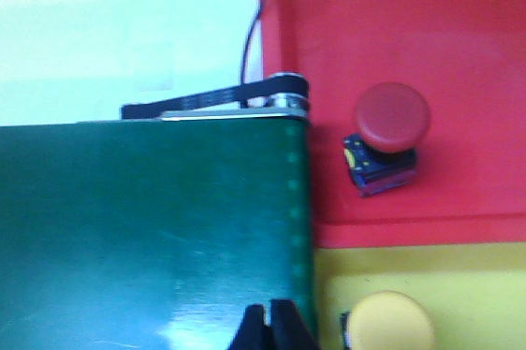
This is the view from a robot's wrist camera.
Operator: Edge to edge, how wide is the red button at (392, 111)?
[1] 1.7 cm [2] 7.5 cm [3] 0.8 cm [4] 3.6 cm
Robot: 4
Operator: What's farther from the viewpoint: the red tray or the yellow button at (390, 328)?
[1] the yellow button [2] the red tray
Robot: 2
